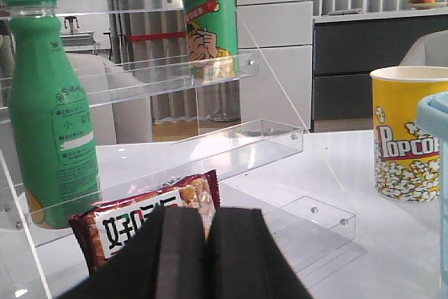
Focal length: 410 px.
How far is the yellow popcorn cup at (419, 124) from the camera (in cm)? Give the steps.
True size ≈ 19.6 cm
Endpoints: (419, 66), (419, 201)
Apparent size = 201 - 66 = 135 px
Depth = focal length × true size / apparent size = 410 × 19.6 / 135 = 59.5 cm
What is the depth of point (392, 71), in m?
0.614
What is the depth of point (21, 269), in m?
0.486
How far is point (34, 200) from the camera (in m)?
0.362
